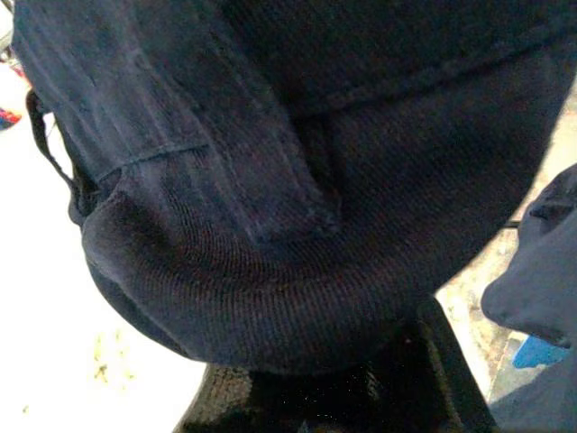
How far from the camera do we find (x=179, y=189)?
0.07 meters

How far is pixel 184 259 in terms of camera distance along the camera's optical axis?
0.210 ft

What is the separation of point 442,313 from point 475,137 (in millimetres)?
34

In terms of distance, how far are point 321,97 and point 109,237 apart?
0.158 feet

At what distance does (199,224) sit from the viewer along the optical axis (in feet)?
0.21

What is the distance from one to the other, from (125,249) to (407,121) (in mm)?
53

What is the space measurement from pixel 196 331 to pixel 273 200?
0.02 metres

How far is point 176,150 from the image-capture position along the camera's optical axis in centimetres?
6.4

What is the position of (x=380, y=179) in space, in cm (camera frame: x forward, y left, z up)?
(5.6, -1.4, 0.5)

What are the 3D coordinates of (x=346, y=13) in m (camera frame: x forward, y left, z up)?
(0.053, -0.008, 0.029)

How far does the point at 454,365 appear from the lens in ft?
0.20

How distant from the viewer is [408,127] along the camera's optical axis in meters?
0.05

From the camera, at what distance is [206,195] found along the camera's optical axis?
0.06m

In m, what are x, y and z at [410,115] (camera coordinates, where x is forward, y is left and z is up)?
(0.054, -0.018, 0.014)

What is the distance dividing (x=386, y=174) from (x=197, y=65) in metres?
0.03

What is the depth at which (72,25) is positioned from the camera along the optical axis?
0.07 metres

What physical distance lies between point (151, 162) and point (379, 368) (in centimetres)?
5.7

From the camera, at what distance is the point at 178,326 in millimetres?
60
